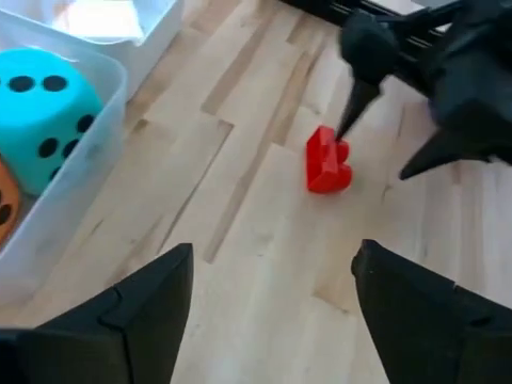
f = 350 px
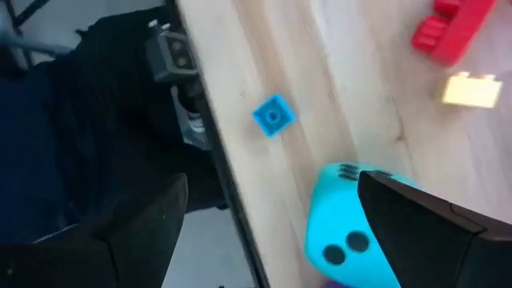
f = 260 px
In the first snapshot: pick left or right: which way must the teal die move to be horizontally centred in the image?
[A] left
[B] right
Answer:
B
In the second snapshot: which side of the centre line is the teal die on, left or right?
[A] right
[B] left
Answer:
A
